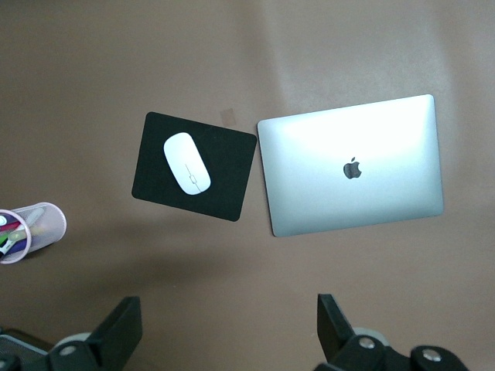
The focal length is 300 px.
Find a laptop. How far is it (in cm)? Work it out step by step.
Position in the image: (358, 165)
Opposite edges: (264, 179), (439, 154)
Size in the image = sqrt((439 - 264)^2 + (179 - 154)^2) = 177 px
Actual size ≈ 30.4 cm
Distance = focal length * actual size / size in the image = 300 * 30.4 / 177 = 51.5 cm
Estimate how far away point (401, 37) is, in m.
0.501
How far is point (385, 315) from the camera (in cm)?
55.2
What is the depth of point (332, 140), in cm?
51.9
